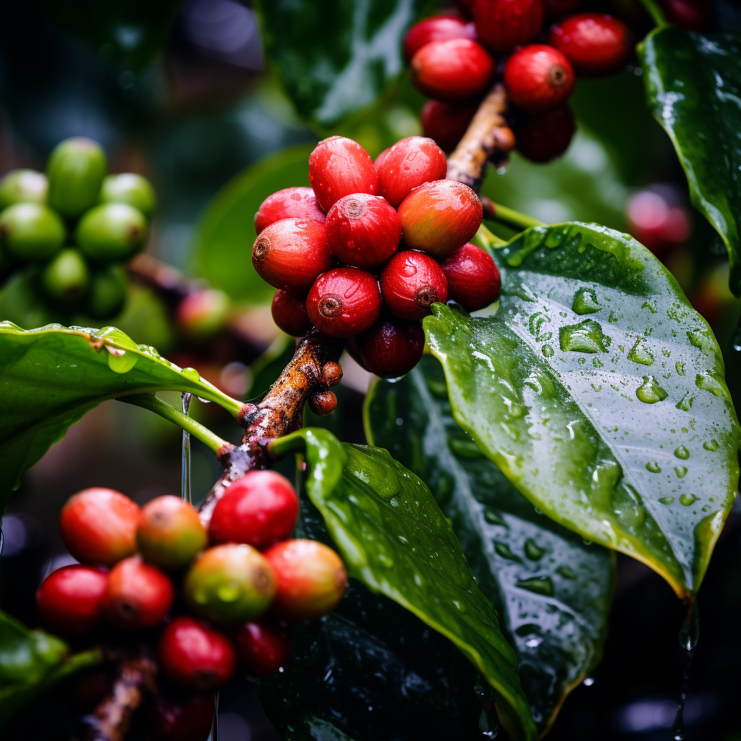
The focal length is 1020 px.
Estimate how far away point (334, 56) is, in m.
0.26
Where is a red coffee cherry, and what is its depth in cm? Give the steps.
Position in the image: (255, 511)
Edges: (209, 534), (295, 491)
Size in the image = √((295 − 209)² + (534 − 491)²) = 96 px
Physical size ≈ 1.5 cm
Distance from the camera = focal length × physical size ÷ size in the image = 1020 × 1.5 ÷ 96 = 15.9 cm
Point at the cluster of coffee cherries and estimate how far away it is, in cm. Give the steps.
Position in the image: (372, 250)
Edges: (252, 260), (474, 234)
Size in the image = √((474 − 252)² + (260 − 234)²) = 224 px
Physical size ≈ 4.1 cm
Distance from the camera = focal length × physical size ÷ size in the image = 1020 × 4.1 ÷ 224 = 18.7 cm
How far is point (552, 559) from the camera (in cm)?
21.7
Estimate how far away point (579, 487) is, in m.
0.17
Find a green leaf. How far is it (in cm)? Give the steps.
Position in the image: (501, 538)
Edges: (397, 381), (587, 675)
Size in the image = √((587 − 397)² + (675 − 381)²) = 350 px
Physical size ≈ 7.5 cm
Distance from the camera = focal length × physical size ÷ size in the image = 1020 × 7.5 ÷ 350 = 21.9 cm
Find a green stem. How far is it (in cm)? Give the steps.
Position in the image: (176, 419)
Edges: (120, 396), (224, 444)
Size in the image = √((224 − 120)² + (444 − 396)²) = 115 px
Physical size ≈ 2.1 cm
Distance from the camera = focal length × physical size ÷ size in the image = 1020 × 2.1 ÷ 115 = 18.6 cm
